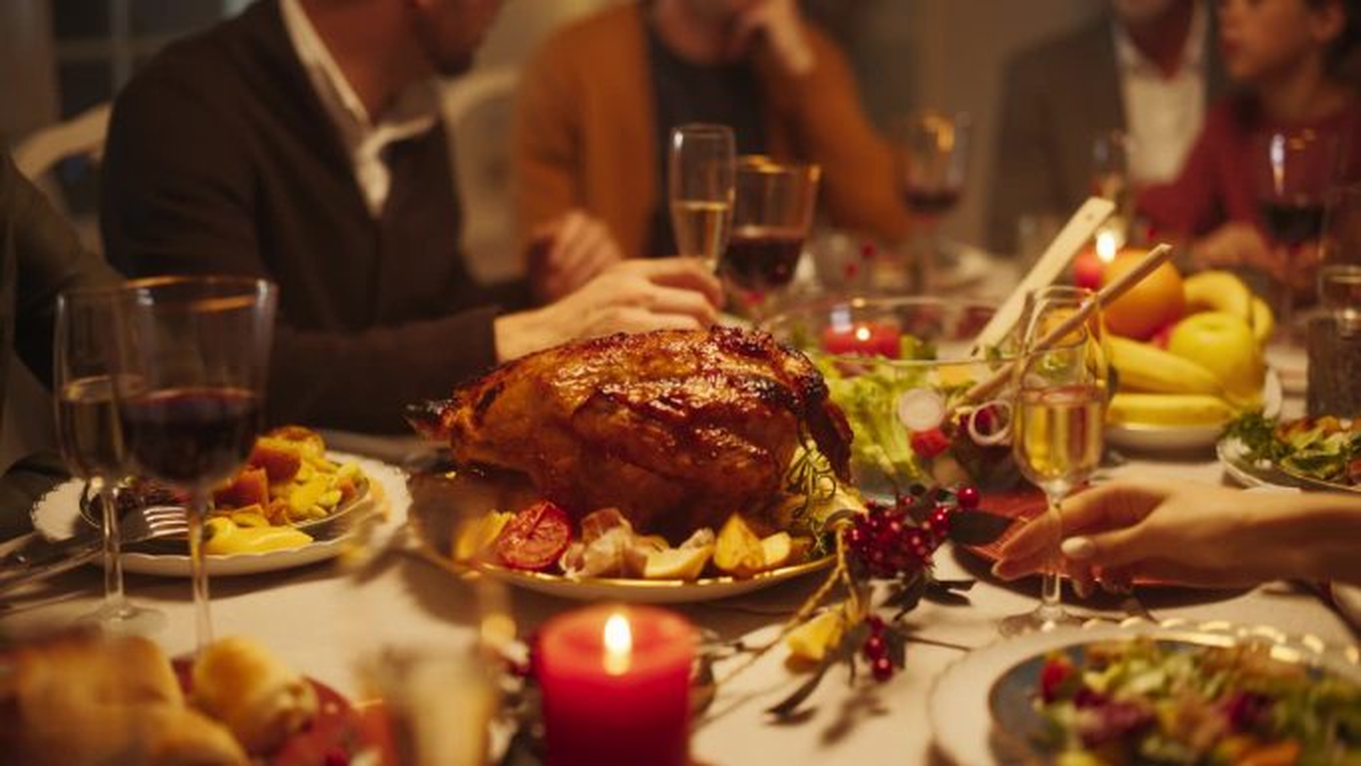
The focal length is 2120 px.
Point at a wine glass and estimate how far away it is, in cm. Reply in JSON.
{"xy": [195, 388], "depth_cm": 126.1}
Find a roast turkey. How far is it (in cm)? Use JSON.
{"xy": [649, 422], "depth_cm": 142.4}
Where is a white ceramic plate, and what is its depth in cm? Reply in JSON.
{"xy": [247, 564], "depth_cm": 143.1}
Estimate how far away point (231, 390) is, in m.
1.272
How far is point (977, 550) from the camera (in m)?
1.471
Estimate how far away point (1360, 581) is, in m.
1.339
